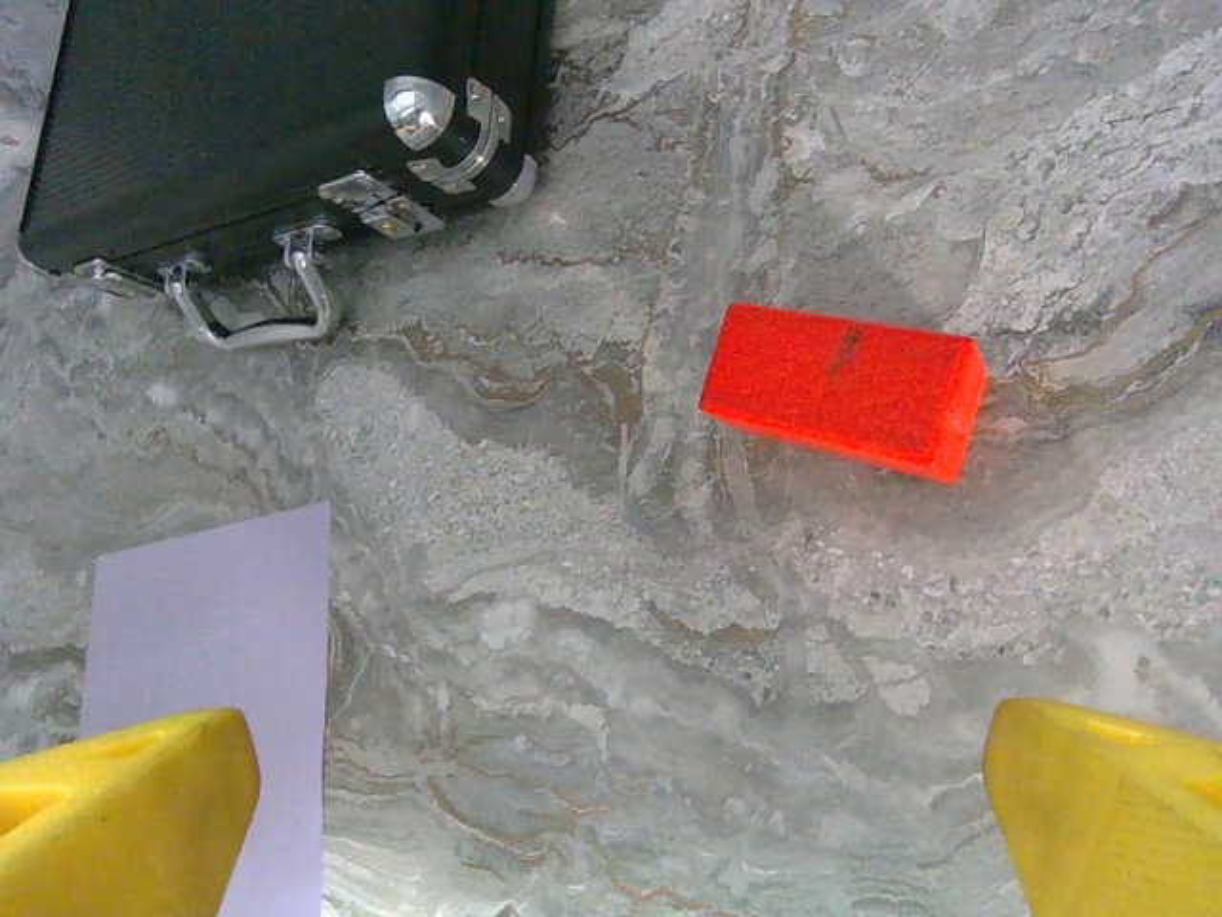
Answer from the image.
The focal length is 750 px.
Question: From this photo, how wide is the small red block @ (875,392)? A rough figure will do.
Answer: Roughly 3 cm

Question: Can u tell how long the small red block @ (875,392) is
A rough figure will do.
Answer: Roughly 6 cm

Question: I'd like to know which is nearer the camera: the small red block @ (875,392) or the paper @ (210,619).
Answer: The small red block

